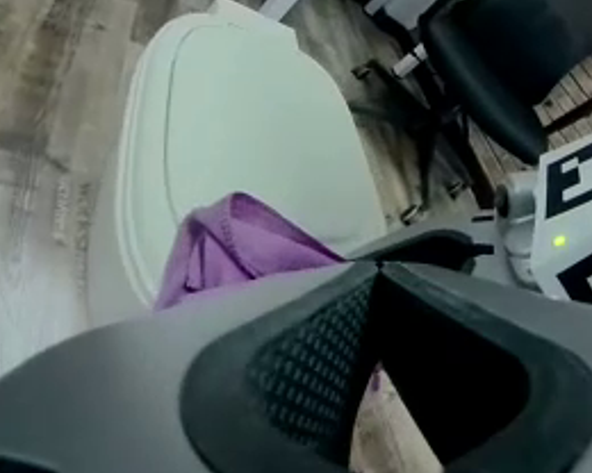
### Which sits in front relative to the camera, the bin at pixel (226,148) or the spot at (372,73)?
The bin at pixel (226,148).

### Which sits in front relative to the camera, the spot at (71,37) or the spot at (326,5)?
The spot at (71,37).

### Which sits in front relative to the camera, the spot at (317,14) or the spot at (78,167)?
The spot at (78,167).

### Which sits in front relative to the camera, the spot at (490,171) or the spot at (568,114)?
The spot at (568,114).

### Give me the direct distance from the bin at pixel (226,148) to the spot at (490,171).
Roughly 142.4 centimetres.

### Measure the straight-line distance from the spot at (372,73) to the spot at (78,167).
Roughly 115.3 centimetres.

